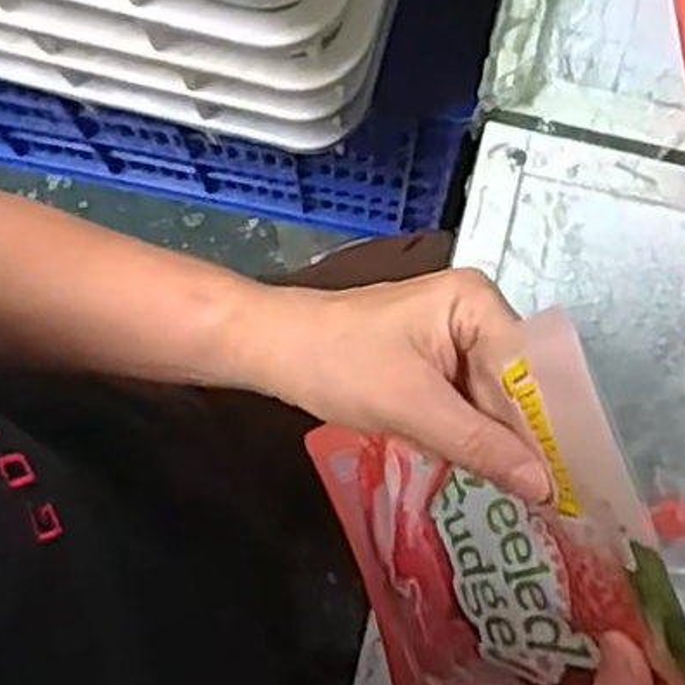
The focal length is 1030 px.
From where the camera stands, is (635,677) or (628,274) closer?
(635,677)

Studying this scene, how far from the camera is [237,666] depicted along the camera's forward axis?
613 millimetres

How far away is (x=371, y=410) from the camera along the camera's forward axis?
14.77 inches

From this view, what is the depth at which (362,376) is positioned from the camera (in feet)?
1.231

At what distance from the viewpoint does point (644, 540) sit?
1.087 ft

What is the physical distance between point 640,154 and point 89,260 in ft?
1.048

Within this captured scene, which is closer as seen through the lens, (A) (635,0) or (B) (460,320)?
(B) (460,320)

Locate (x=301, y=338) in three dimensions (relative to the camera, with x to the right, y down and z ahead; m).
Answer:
(-0.015, -0.002, 0.388)

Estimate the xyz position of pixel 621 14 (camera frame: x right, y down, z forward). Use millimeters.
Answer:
(161, -189, 583)

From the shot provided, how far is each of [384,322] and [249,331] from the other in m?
0.055

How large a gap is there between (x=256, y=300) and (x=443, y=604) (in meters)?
0.142

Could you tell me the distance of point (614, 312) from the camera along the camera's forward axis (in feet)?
1.827

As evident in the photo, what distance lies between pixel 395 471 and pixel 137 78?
0.389 m

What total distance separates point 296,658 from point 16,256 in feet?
1.029

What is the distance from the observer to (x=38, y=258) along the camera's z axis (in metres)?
0.417

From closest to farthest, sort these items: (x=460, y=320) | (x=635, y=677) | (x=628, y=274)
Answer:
(x=635, y=677)
(x=460, y=320)
(x=628, y=274)

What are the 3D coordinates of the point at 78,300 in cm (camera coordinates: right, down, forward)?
(-10.6, -1.7, 41.4)

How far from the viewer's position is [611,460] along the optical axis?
0.339 m

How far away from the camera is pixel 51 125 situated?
3.482ft

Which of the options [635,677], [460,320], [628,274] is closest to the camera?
[635,677]

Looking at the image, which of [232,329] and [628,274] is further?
[628,274]

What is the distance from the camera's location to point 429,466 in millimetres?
435

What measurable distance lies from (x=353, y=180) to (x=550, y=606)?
0.745 meters
